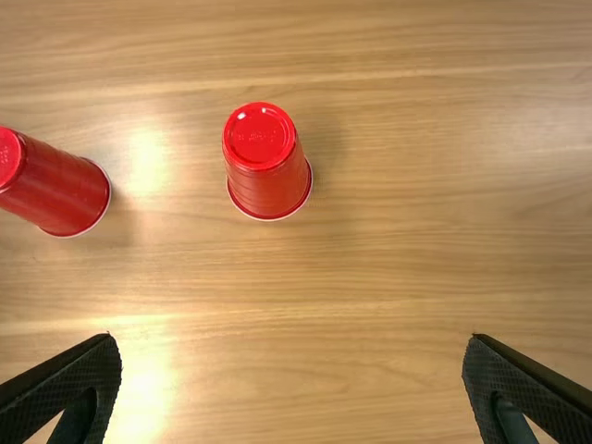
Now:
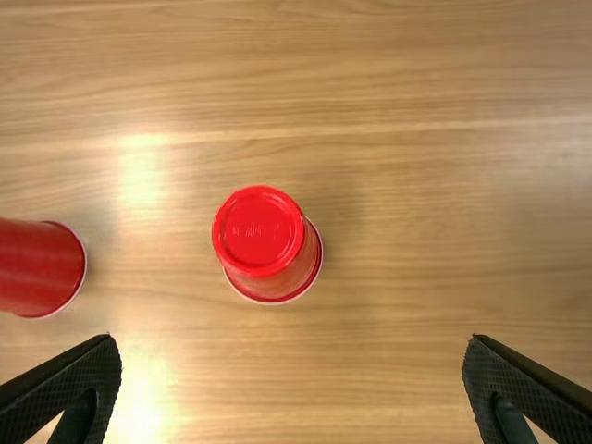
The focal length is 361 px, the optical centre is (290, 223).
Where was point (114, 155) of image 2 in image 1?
[131, 101]
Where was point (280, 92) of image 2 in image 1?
[275, 47]
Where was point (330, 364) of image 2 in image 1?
[319, 269]
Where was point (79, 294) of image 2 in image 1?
[104, 217]
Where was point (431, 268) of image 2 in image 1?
[404, 189]
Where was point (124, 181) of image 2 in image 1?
[140, 123]
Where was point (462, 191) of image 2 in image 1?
[430, 127]
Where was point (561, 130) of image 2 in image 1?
[515, 75]
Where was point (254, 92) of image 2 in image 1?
[252, 47]
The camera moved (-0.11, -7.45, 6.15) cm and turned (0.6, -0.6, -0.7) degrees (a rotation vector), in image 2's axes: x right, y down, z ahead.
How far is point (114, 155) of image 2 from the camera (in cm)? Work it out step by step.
In image 1: (131, 101)
Lens distortion: small
Without the rotation = (131, 101) rotated by (-0.6, 0.6, 0.7) degrees = (138, 104)
Disparity in y = 104 - 155 = -51 px
Pixels from centre = 104 - 223 = -119 px
Depth = (focal length × move down - pixels from centre × move ahead) / disparity = (361 × (-7.45) - (-119) × 6.15) / (-51) = (-2689.45 - (-731.85)) / (-51) = -1957.6 / (-51) = 38.4 cm
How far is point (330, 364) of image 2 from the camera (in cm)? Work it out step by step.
In image 1: (319, 269)
Lens distortion: small
Without the rotation = (319, 269) rotated by (-0.6, 0.6, 0.7) degrees = (322, 273)
Disparity in y = 273 - 364 = -91 px
Pixels from centre = 273 - 223 = 50 px
Depth = (focal length × move down - pixels from centre × move ahead) / disparity = (361 × (-7.45) - 50 × 6.15) / (-91) = (-2689.45 - 307.5) / (-91) = -2996.95 / (-91) = 32.9 cm
